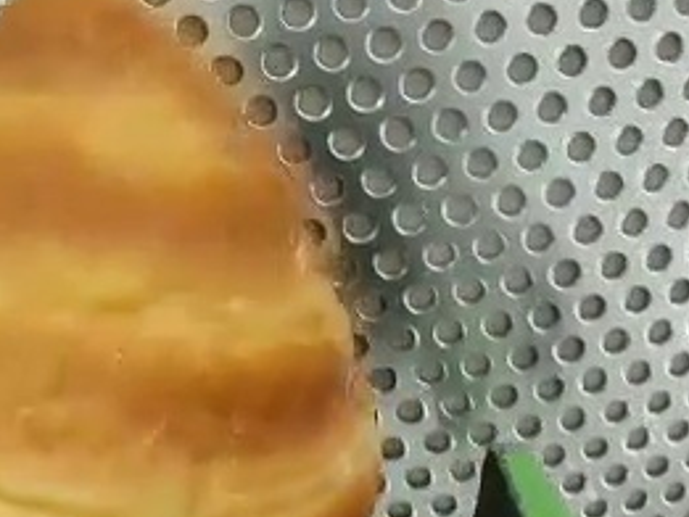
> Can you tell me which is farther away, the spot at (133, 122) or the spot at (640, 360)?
The spot at (640, 360).
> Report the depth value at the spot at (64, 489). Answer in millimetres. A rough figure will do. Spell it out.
One hundred twelve millimetres.
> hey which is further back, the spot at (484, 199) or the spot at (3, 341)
The spot at (484, 199).
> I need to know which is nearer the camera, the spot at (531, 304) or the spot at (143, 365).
The spot at (143, 365).
